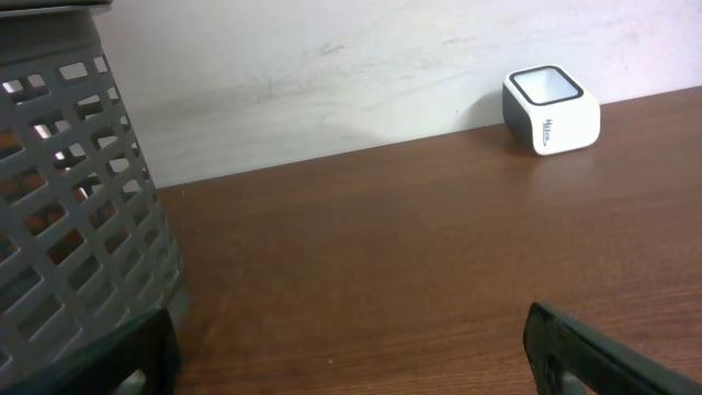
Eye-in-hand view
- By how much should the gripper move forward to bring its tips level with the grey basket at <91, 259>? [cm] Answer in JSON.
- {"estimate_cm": 13.9}
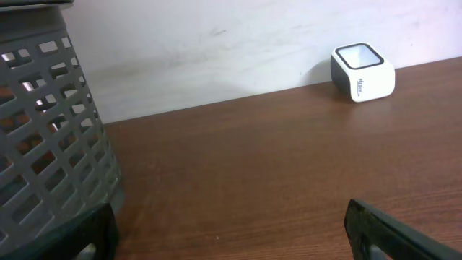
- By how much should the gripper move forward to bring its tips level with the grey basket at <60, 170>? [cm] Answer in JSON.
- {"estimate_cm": 13.9}
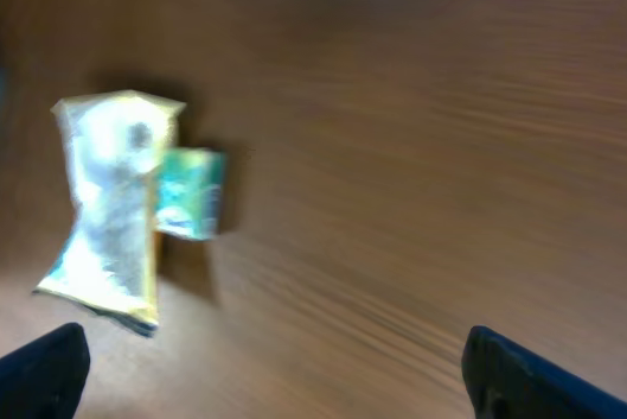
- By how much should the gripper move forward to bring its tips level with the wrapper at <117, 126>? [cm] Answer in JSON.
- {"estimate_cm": 27.8}
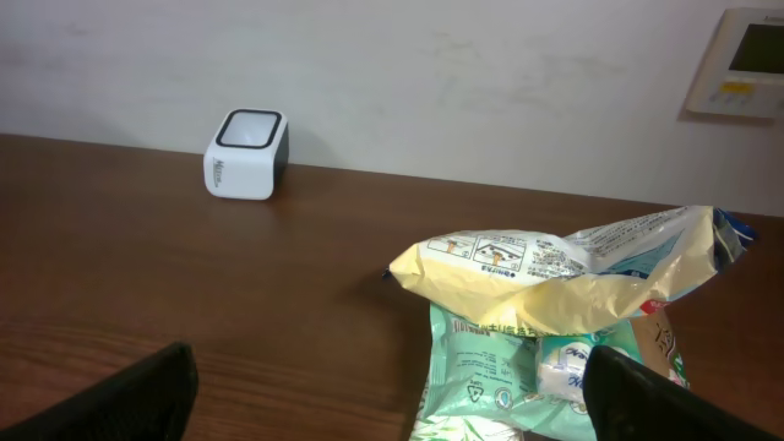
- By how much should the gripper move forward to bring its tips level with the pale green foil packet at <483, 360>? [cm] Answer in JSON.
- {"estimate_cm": 11.4}
